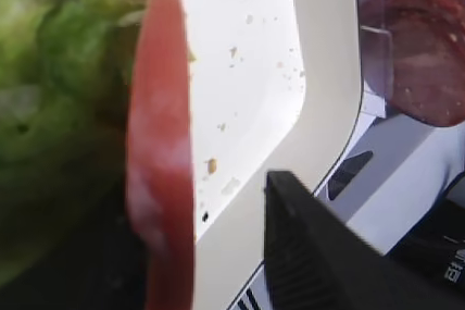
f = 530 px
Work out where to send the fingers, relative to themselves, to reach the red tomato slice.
0.009 meters to the left, 0.023 meters up, 0.021 meters back
